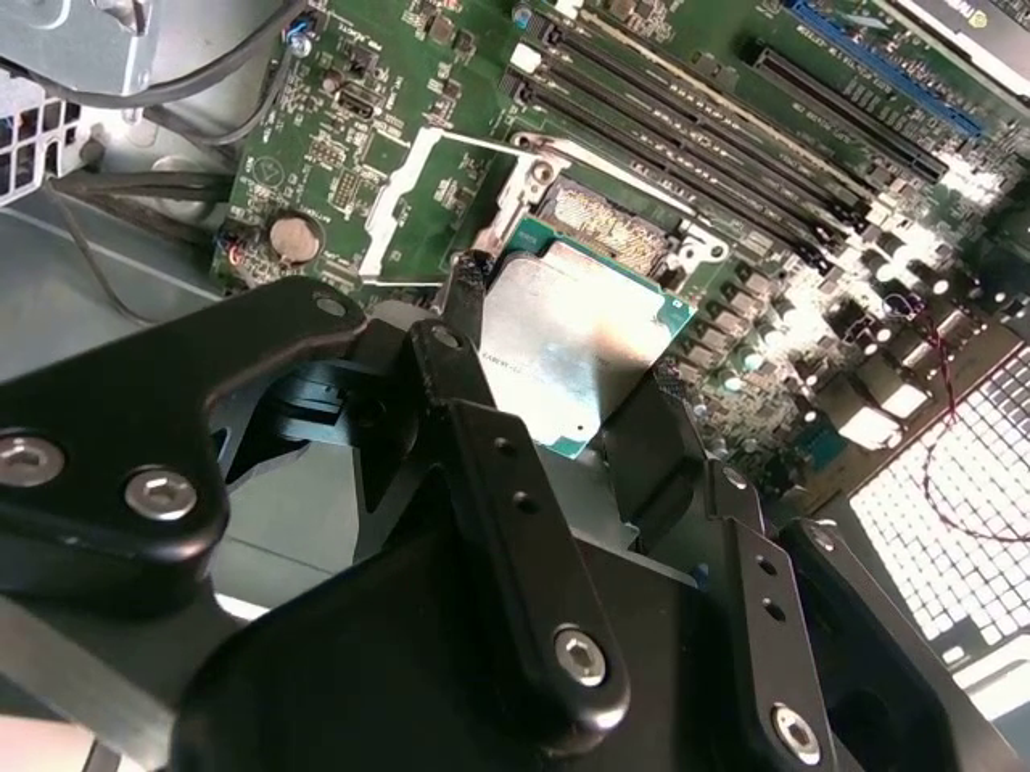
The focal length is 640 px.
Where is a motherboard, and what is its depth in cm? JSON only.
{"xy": [792, 168], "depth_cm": 24.7}
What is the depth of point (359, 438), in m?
0.110
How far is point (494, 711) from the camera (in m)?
0.062
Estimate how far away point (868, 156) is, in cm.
24.4
